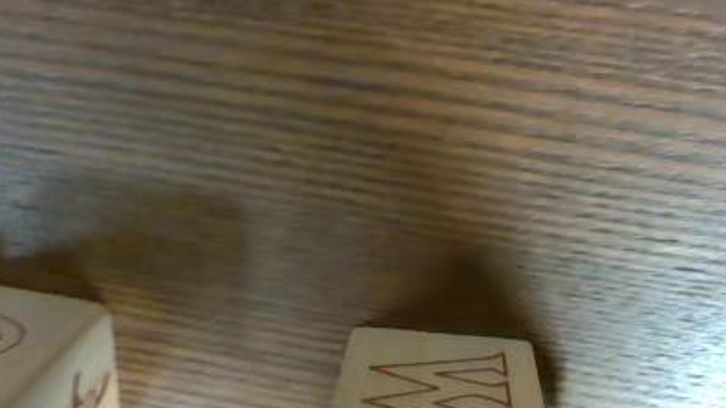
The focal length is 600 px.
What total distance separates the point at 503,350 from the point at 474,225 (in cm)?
2.1

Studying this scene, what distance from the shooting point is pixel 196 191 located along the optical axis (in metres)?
0.09

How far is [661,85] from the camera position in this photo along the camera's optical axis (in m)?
0.08

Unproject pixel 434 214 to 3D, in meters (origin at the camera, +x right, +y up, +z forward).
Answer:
(0.011, -0.002, 0.090)

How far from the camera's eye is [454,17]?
0.08 metres

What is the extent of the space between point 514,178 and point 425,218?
15mm

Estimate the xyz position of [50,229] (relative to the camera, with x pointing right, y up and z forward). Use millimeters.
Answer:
(-52, -4, 101)

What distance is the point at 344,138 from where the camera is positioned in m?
0.09

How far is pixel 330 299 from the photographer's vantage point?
0.10 metres

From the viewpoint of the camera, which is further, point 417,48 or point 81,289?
point 81,289

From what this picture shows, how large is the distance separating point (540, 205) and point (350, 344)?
0.04m

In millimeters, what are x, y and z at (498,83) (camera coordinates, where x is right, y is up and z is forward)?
(19, 17, 83)

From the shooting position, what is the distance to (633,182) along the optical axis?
0.276 ft

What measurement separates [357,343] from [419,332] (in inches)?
0.42

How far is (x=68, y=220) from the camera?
0.10 m

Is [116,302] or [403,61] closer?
[403,61]

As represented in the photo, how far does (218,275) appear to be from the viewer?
9.9 centimetres

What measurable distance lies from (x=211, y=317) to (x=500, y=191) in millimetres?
53

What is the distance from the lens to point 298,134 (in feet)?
0.29

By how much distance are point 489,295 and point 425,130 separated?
0.03 metres
